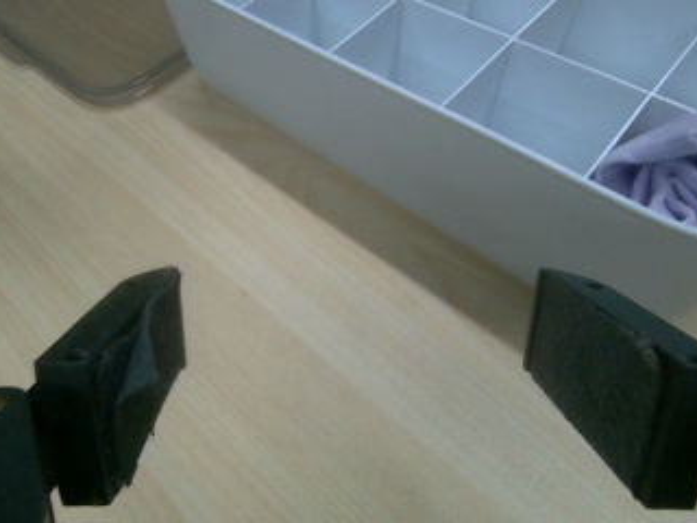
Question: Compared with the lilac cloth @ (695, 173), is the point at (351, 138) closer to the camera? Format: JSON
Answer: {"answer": false}

